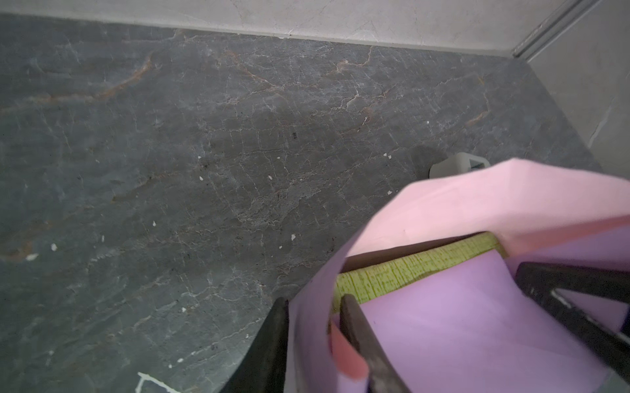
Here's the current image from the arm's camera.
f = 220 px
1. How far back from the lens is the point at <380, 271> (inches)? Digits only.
4.5
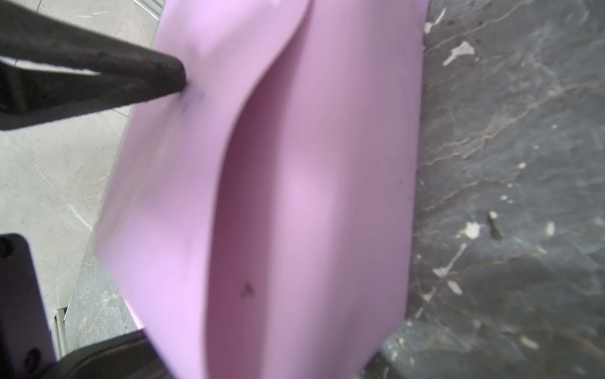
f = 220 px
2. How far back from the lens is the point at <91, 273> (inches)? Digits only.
14.7
